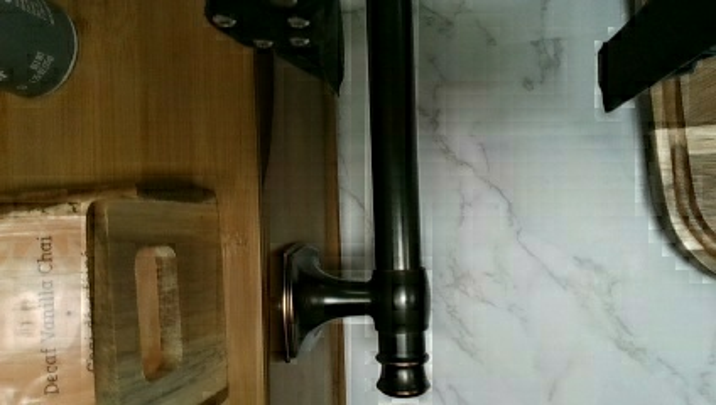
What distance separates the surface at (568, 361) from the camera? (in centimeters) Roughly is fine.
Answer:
About 30 cm from the camera.
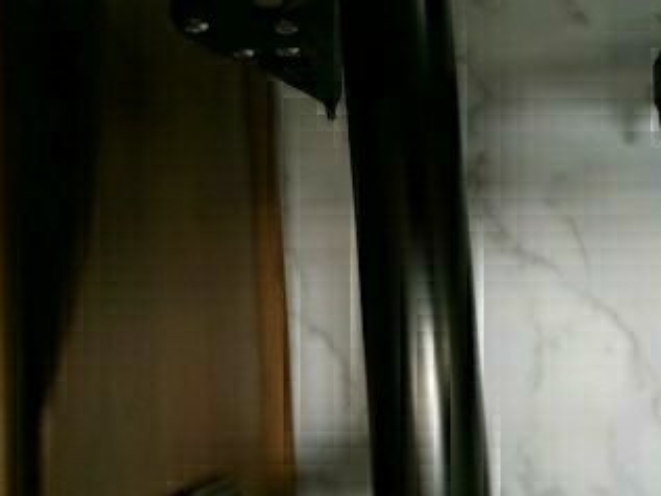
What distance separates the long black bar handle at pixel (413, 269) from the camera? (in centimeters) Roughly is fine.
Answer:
About 11 cm from the camera.
